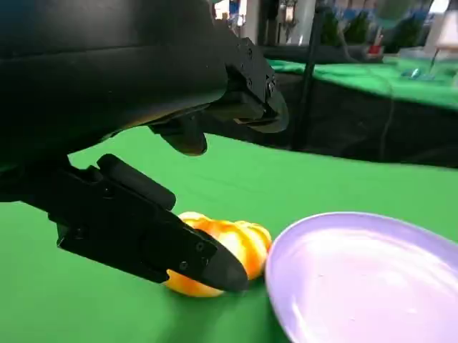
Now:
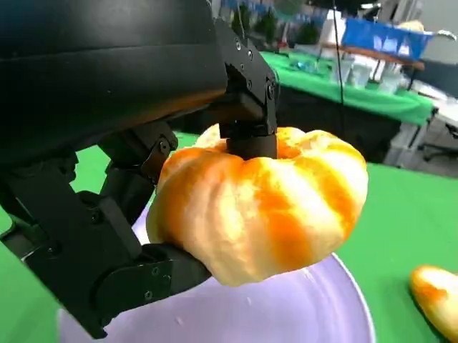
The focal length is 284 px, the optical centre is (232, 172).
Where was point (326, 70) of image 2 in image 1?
[446, 76]
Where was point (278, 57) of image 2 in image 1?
[386, 67]
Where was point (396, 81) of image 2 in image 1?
out of view
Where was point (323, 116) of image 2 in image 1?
[445, 127]
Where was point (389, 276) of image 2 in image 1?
out of view
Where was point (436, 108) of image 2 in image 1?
out of view
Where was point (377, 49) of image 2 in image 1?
out of view
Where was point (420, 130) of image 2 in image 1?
out of view
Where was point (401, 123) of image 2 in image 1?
out of view
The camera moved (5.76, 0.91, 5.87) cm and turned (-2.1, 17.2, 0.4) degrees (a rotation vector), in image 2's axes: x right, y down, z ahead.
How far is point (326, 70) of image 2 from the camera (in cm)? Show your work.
In image 1: (446, 76)
Lens distortion: small
Corrected for the turn = (446, 76) rotated by (2.1, -17.2, -0.4) degrees = (335, 79)
Disparity in x = 335 - 326 = 9 px, too small to triangulate
Estimated depth ~ 94.2 cm
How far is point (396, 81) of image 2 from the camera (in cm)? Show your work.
In image 1: out of view, so can't triangulate
Estimated depth ~ 82.6 cm
